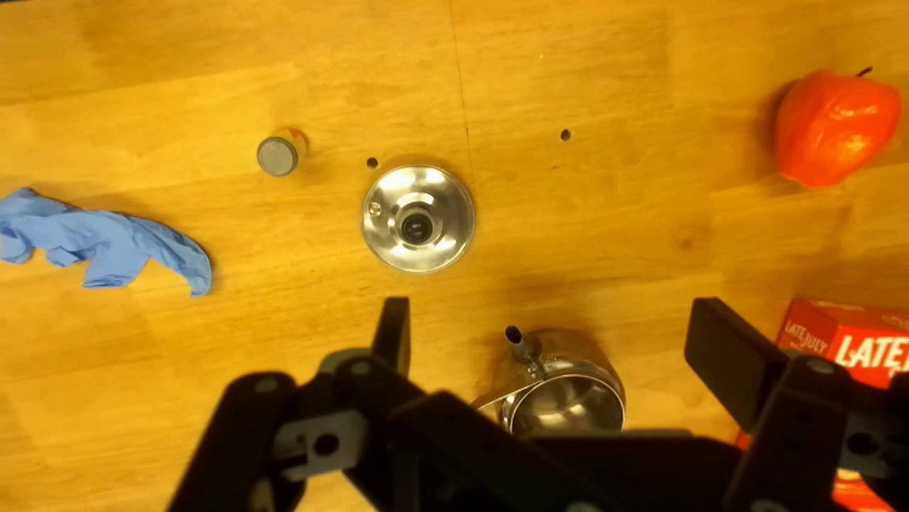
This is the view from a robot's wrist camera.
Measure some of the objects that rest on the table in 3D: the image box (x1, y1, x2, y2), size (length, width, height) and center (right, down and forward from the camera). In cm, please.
silver metal lid: [361, 166, 475, 273]; [8.9, 8.8, 3.0]; [-2.9, -3.0, 42.8] cm

